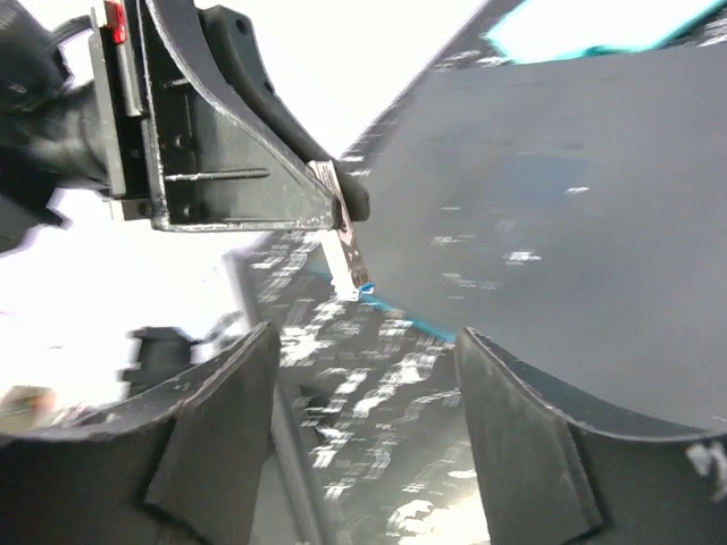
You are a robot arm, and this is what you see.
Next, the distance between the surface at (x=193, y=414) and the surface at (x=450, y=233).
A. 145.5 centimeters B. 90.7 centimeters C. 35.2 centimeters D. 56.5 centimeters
C
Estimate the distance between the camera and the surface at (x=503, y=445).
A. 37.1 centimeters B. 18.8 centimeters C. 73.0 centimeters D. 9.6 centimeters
D
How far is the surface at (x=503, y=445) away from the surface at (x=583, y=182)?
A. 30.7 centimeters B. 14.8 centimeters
A
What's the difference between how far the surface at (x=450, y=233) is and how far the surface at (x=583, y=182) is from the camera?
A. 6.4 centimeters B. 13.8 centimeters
A
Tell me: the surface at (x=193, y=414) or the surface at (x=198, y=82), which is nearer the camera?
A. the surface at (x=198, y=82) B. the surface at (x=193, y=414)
B
